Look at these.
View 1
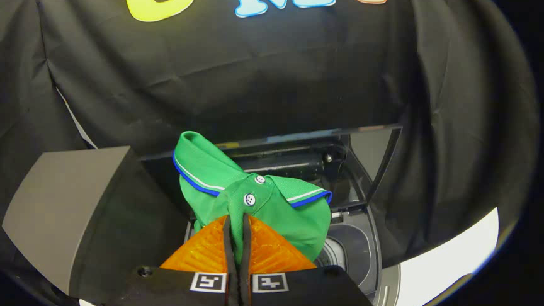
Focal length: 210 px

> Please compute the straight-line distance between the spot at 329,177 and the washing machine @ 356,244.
18.2 cm
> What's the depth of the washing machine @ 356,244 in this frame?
34.0 cm
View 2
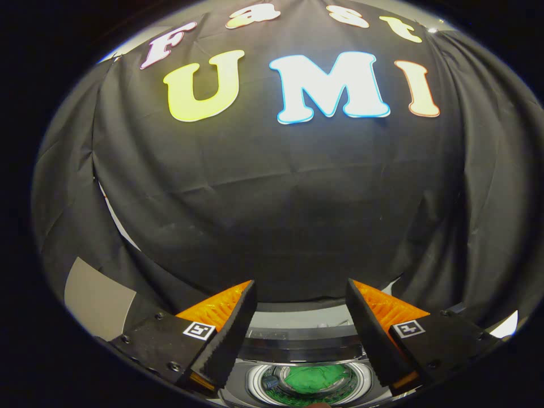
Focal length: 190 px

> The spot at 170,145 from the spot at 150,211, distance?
34.7 cm
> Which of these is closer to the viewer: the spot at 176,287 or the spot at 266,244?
the spot at 266,244
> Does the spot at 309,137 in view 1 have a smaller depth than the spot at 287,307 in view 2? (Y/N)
Y
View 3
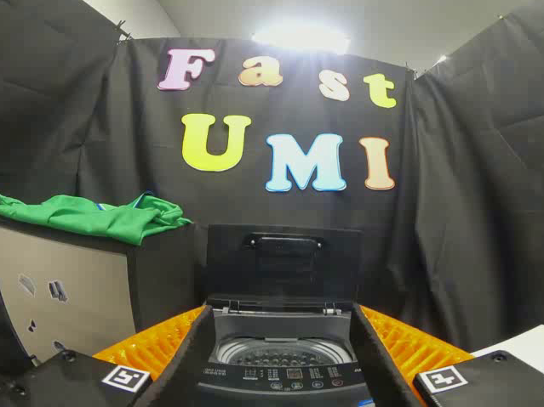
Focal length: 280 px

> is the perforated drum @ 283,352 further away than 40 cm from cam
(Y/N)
Y
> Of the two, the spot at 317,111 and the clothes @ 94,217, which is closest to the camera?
the clothes @ 94,217
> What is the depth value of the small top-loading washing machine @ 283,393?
31.2 cm
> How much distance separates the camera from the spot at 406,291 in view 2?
71.1 cm
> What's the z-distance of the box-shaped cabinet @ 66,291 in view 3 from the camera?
31.3 cm
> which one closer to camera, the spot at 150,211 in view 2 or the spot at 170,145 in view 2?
the spot at 170,145 in view 2
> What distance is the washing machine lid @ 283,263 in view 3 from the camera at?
62.1 cm
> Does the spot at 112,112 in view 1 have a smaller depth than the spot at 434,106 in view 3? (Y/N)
Y
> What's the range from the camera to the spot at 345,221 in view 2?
66.0 cm
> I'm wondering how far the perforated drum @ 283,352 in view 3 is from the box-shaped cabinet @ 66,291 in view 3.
46.5 cm
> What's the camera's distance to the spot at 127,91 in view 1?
67.1 cm
